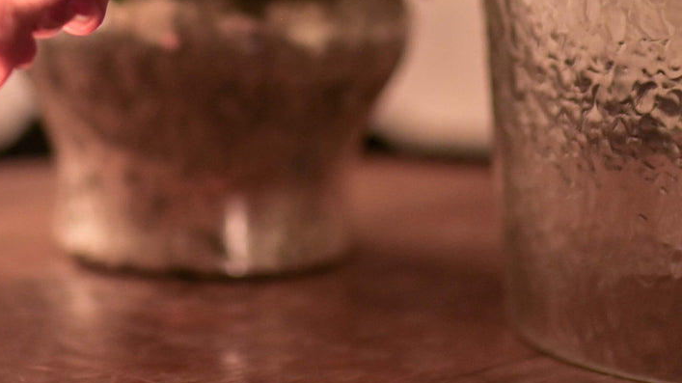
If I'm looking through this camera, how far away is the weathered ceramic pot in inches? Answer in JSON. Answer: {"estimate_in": 32.3}
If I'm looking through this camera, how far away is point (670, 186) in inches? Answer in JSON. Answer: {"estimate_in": 28.4}
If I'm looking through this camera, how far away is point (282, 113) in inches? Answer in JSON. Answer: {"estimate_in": 32.5}
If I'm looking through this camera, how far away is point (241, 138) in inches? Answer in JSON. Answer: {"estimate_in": 32.5}
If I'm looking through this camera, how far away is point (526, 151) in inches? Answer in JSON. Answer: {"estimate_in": 29.9}
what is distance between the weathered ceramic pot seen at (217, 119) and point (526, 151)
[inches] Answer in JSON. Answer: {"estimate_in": 4.4}
